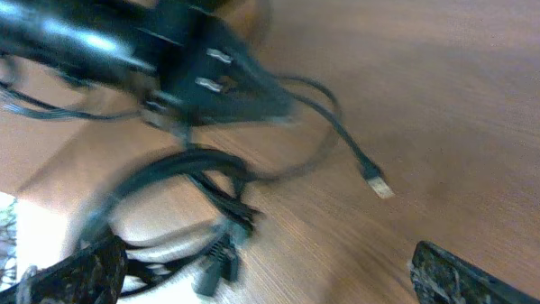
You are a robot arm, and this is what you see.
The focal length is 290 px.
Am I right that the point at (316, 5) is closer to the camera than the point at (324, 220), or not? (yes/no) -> no
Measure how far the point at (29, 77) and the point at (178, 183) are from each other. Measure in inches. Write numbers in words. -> nineteen inches
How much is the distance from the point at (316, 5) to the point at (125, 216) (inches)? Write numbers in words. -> nineteen inches
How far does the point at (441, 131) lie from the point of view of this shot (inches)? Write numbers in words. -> eleven inches
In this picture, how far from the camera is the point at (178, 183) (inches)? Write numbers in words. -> seventeen inches
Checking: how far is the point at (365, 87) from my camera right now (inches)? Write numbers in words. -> fifteen inches
